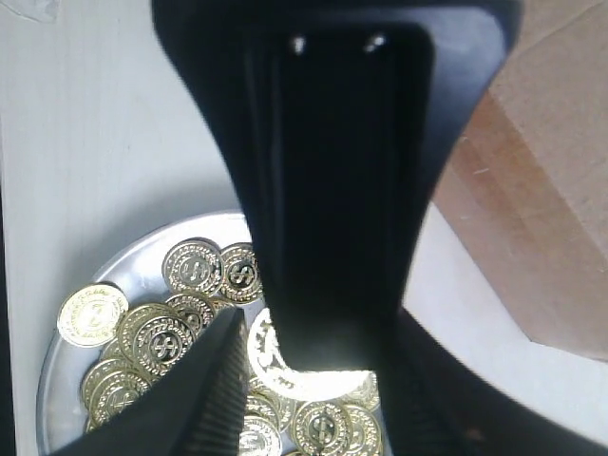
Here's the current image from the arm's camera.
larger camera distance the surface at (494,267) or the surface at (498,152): the surface at (494,267)
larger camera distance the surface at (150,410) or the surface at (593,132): the surface at (593,132)
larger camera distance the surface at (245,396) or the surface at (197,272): the surface at (197,272)
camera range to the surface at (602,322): 215 millimetres
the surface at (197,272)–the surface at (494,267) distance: 174 millimetres
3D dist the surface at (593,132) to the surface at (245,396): 180 millimetres
